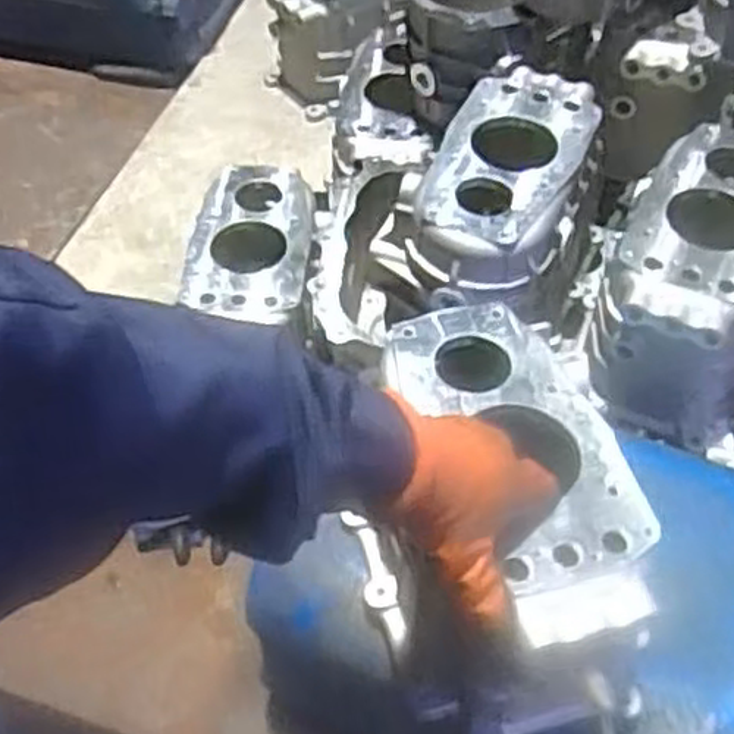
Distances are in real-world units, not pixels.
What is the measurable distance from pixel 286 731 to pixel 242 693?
0.075 m

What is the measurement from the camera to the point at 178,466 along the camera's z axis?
0.404 metres

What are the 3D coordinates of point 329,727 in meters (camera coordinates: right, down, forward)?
(-0.032, 0.310, 0.846)

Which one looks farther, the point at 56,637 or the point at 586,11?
the point at 586,11

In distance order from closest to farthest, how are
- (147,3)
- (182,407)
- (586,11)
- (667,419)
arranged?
1. (182,407)
2. (667,419)
3. (586,11)
4. (147,3)

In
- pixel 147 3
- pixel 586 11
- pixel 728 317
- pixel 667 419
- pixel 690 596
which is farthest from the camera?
pixel 147 3

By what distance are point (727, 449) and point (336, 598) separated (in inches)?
15.96

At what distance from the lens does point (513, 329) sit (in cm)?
69.2

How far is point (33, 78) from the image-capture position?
1569mm

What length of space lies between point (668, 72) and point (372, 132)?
1.163 feet

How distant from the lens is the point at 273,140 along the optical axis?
1.440 meters

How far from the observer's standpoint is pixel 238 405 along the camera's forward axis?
0.405m

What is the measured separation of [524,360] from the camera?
68.3cm

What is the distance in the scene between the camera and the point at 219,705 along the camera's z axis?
91.2 centimetres

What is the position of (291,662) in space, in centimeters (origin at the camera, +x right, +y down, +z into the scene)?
(-6.1, 23.9, 79.9)

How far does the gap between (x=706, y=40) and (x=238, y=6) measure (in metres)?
0.908

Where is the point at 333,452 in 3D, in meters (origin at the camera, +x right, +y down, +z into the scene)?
(-0.015, 0.039, 0.447)

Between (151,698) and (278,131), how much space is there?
0.845 metres

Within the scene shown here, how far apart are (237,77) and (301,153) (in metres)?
0.243

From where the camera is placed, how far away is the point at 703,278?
82.7 centimetres

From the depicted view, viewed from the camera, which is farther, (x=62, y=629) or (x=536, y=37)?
(x=536, y=37)

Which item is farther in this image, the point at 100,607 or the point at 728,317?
the point at 100,607

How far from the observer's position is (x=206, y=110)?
4.925 ft
